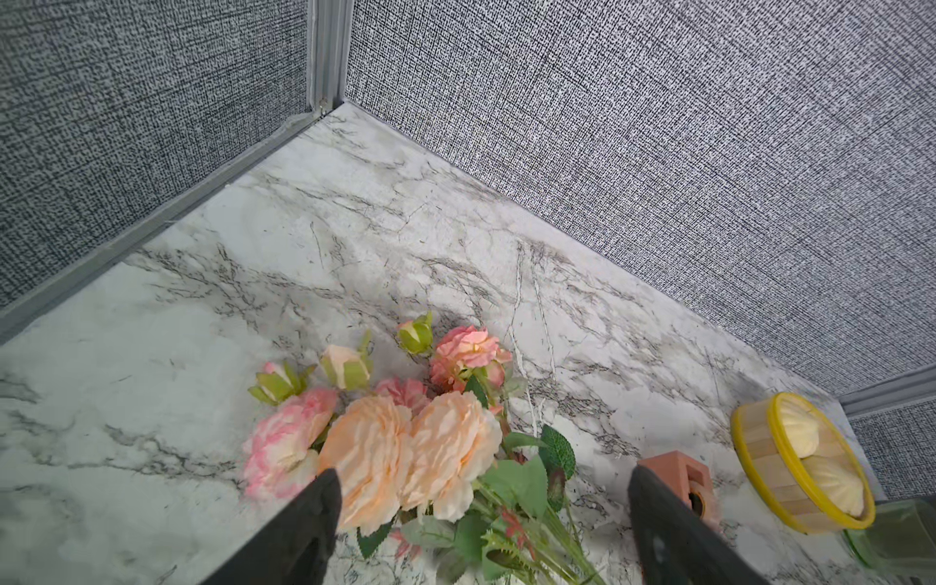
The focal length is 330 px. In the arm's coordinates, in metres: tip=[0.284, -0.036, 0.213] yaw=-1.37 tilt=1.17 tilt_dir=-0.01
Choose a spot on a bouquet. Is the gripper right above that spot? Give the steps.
Bouquet: at (446, 482)
Going straight down, the gripper lands at: (389, 522)
Offset right in the picture ≈ 0.028 m
Offset up in the picture ≈ 0.019 m
Picture right, in the arm's axes = (cos(yaw), sin(yaw)) = (cos(-1.37), sin(-1.37)) = (0.199, -0.980)
Picture up, in the arm's axes = (-sin(yaw), cos(yaw)) = (0.980, 0.199)
Move = offset right * picture right + offset up * picture up = 0.028 * (0.199, -0.980) + 0.019 * (0.980, 0.199) = (0.024, -0.024) m
Goal = tip + move = (0.284, -0.036) + (0.024, -0.024) = (0.308, -0.060) m
Distance to move = sqrt(0.024^2 + (-0.024)^2) = 0.034 m
Lined up (within 0.02 m)? 0.034 >= 0.02, so no
